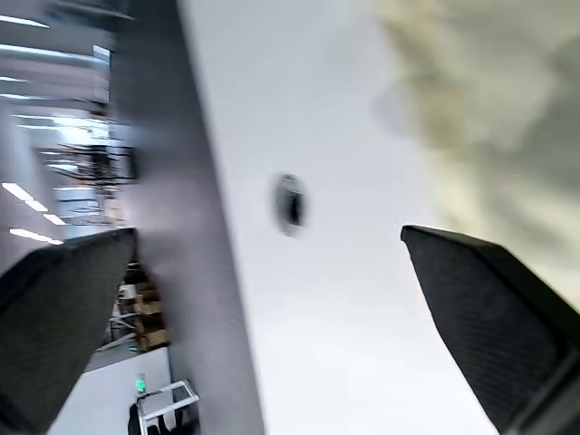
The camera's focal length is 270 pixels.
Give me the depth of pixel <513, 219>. 134 millimeters
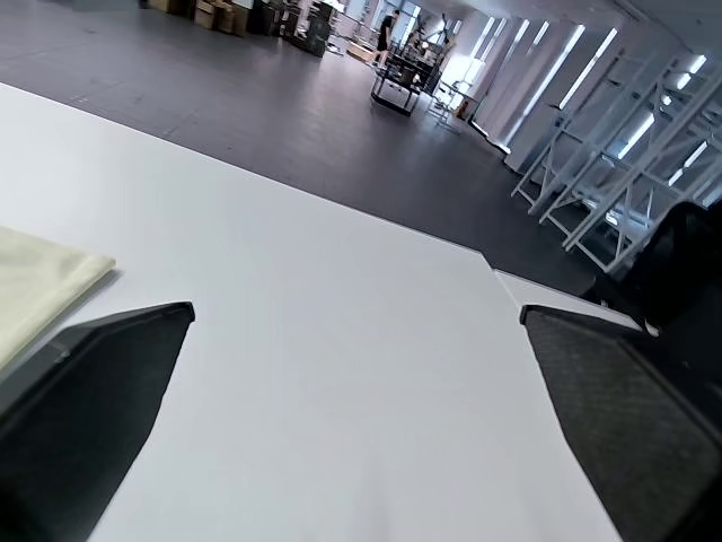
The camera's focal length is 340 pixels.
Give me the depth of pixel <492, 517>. 234 millimeters
